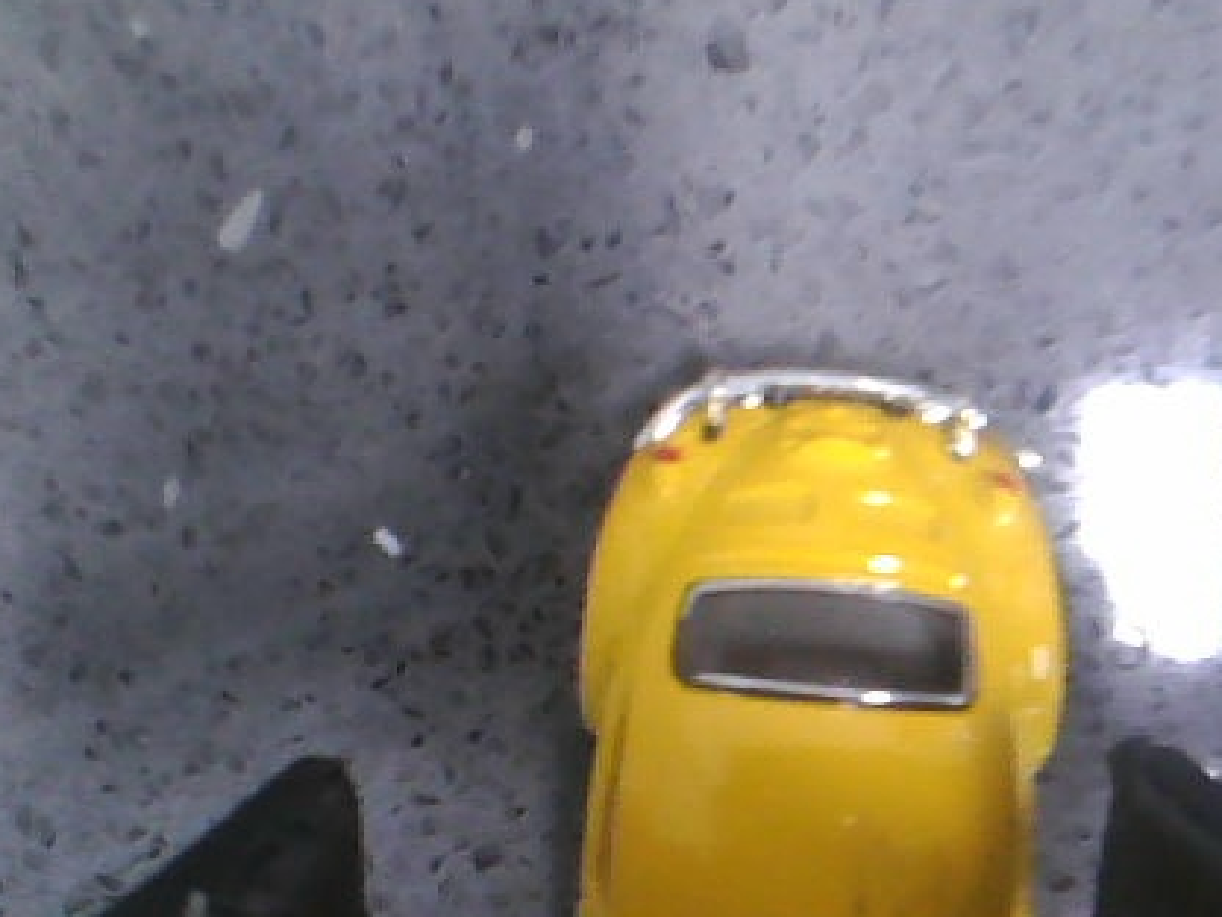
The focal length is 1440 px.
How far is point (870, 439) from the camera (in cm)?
12.7
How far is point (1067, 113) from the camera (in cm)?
14.3
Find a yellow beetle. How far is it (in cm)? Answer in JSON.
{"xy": [823, 639], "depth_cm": 12.1}
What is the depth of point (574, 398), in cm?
14.8
